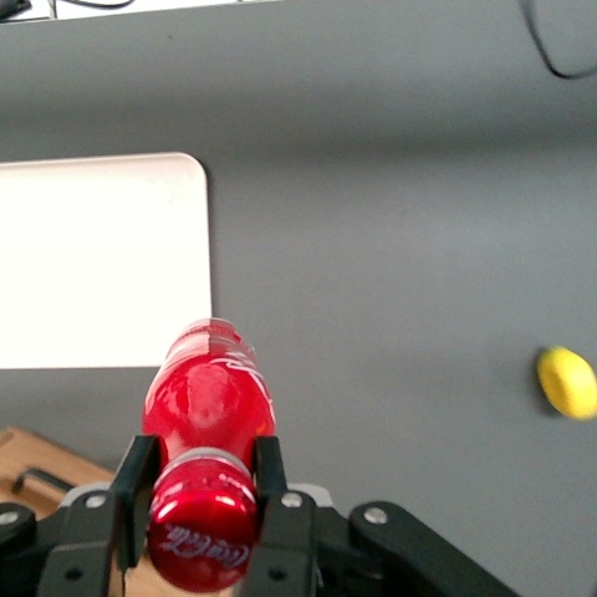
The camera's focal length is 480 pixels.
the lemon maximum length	0.088 m
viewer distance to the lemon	0.543 m
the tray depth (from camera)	0.610 m
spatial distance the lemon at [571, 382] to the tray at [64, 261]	0.622 m
